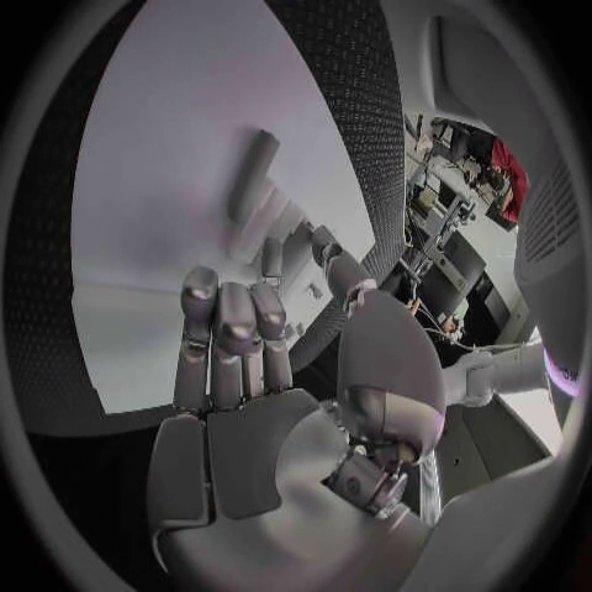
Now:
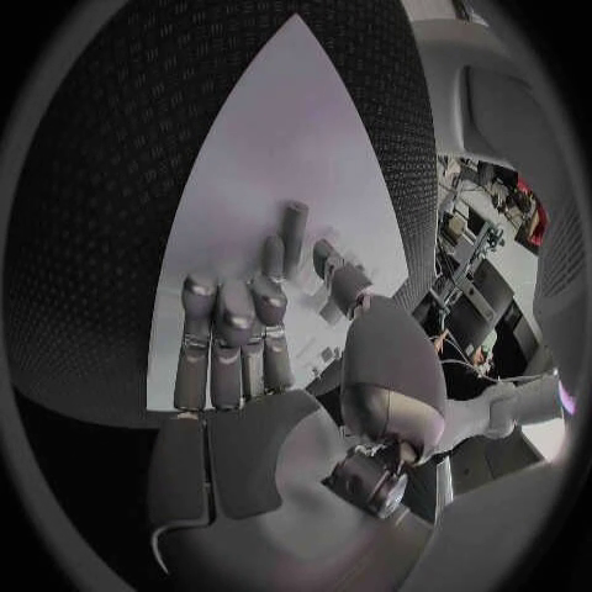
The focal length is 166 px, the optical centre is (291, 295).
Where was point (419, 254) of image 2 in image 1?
[388, 225]
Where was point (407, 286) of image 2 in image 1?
[375, 256]
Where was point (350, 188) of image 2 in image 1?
[297, 148]
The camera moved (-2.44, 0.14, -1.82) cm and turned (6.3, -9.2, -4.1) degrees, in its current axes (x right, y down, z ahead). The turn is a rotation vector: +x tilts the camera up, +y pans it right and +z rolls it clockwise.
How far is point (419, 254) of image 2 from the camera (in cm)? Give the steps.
Same point in image 1: (388, 225)
Lens distortion: too large to triangulate
Depth ≈ 29.5 cm
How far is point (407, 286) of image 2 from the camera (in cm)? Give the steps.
Same point in image 1: (375, 256)
Lens distortion: too large to triangulate
Depth ≈ 36.4 cm
